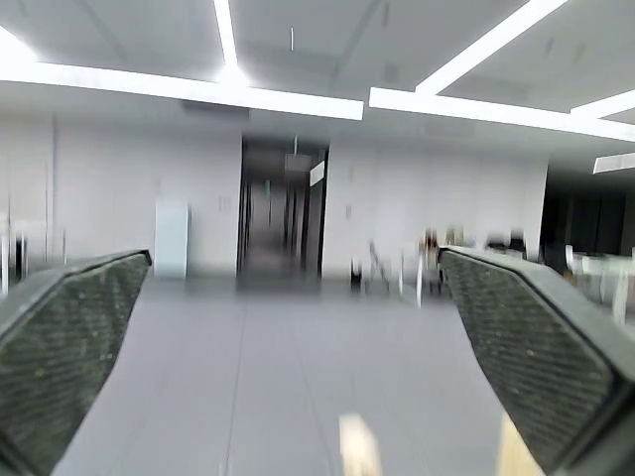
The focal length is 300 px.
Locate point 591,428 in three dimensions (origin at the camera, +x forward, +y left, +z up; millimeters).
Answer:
(67, -63, -41)

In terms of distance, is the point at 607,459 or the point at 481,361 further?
the point at 481,361

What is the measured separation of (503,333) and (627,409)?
26 millimetres

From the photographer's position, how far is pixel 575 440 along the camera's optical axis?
0.070 metres

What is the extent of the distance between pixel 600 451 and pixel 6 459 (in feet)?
0.459

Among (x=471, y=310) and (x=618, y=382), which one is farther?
(x=471, y=310)

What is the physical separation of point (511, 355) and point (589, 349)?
0.057 feet

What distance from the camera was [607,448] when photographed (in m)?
0.065

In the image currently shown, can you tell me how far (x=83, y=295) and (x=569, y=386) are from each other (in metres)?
0.121

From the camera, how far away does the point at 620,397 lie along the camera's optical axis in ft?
0.203

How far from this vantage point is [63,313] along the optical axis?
0.248ft

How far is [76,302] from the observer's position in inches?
3.03

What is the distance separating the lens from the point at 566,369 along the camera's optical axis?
0.071 m

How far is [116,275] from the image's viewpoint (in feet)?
0.275

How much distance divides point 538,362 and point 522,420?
19 millimetres

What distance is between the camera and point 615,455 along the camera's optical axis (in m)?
0.062

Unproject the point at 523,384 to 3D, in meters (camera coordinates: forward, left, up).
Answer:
(0.080, -0.056, -0.036)

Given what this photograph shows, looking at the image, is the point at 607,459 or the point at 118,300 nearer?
the point at 607,459

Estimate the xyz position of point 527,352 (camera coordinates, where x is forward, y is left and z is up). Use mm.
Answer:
(78, -55, -27)

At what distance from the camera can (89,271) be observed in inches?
3.02
